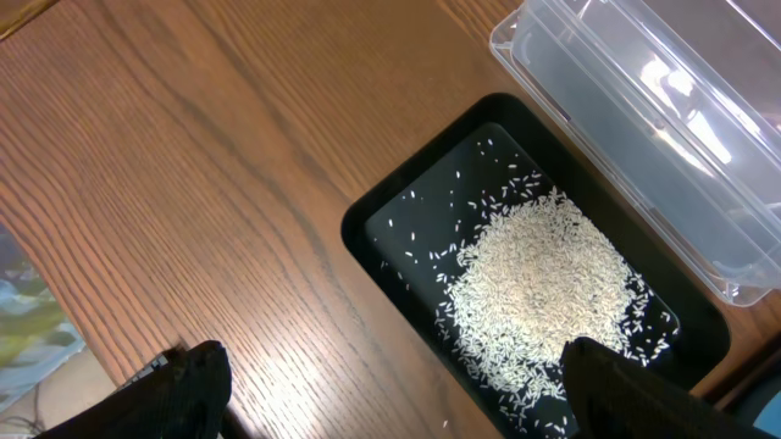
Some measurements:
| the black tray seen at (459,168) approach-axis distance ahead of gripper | 26.9 cm |
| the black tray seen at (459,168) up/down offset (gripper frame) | down: 4.3 cm |
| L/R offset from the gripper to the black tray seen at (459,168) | right: 5.9 cm |
